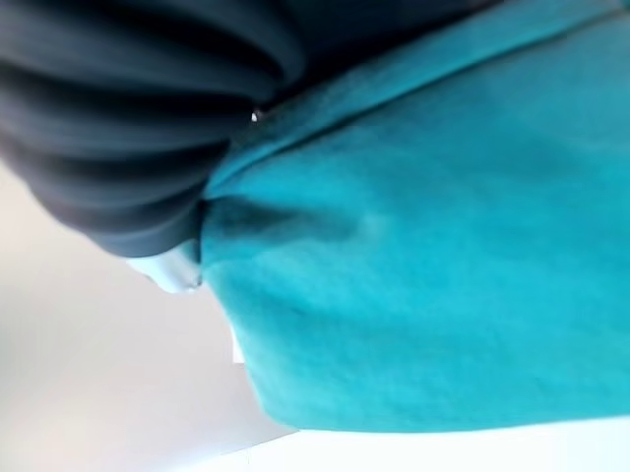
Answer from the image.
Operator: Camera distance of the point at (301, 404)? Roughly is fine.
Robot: about 13 cm
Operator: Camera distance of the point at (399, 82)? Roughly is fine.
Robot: about 8 cm
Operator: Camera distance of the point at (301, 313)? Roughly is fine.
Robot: about 11 cm
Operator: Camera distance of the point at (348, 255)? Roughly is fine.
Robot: about 10 cm
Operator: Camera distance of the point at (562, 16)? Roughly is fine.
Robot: about 7 cm
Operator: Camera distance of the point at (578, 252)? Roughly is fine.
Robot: about 9 cm
